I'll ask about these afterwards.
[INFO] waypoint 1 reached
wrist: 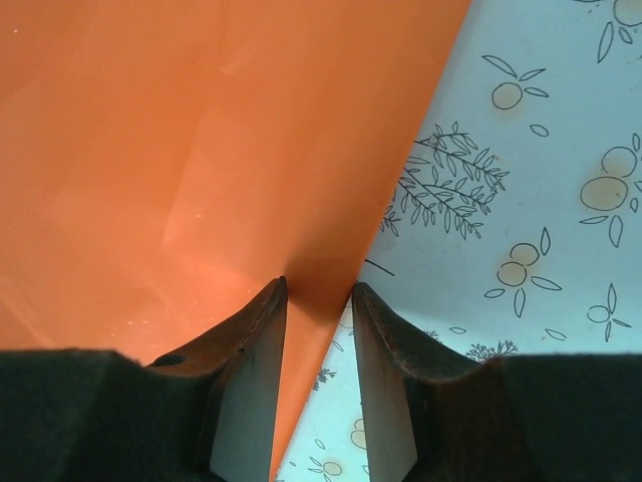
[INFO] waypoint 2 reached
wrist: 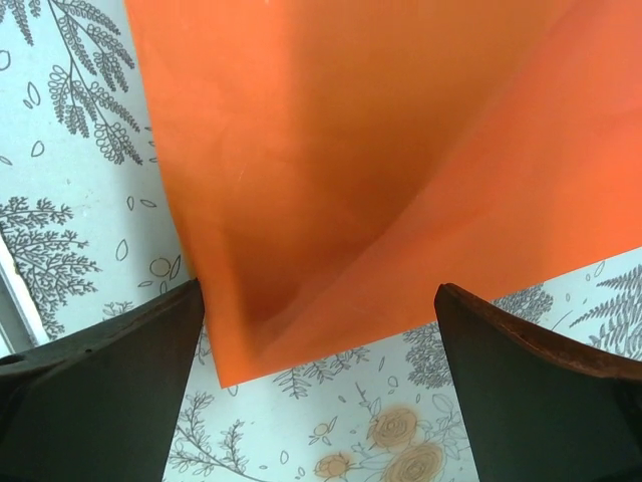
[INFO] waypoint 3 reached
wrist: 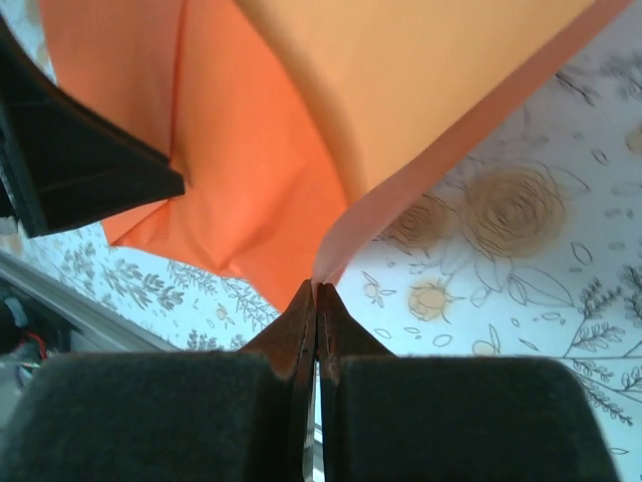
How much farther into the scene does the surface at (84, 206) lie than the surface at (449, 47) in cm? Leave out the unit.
4.5
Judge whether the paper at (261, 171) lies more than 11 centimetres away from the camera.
yes
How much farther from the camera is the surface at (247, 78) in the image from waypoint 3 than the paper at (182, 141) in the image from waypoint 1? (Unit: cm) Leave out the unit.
7.2
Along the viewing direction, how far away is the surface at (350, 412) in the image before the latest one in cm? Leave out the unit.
20.1
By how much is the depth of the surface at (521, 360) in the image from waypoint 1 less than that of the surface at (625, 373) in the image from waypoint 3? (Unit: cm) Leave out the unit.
11.7
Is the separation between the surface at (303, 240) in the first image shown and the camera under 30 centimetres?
yes
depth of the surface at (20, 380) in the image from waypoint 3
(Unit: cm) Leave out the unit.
49.0
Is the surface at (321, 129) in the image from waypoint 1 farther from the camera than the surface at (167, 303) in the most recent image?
no
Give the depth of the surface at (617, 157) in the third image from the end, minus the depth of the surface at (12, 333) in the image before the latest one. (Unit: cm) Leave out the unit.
-2.2
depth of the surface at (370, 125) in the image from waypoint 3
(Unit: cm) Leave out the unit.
18.9
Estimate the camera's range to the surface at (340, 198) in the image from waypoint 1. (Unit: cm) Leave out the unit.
13.8
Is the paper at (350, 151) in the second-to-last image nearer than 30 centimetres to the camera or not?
yes
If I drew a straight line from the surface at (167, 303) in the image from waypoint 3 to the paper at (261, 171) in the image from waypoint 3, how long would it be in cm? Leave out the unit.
15.0
